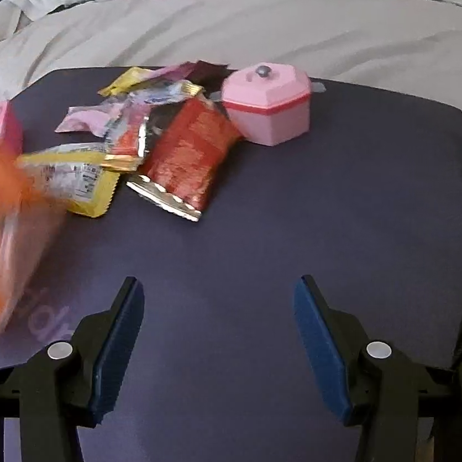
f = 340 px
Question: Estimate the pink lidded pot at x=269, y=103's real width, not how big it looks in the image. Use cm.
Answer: 6

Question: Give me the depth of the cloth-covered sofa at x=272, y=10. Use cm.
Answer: 54

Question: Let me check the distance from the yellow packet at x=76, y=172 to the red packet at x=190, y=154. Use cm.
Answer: 9

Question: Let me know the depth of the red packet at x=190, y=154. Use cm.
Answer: 21

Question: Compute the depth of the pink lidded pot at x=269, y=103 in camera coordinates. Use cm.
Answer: 21

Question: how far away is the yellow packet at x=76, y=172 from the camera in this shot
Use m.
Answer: 0.24

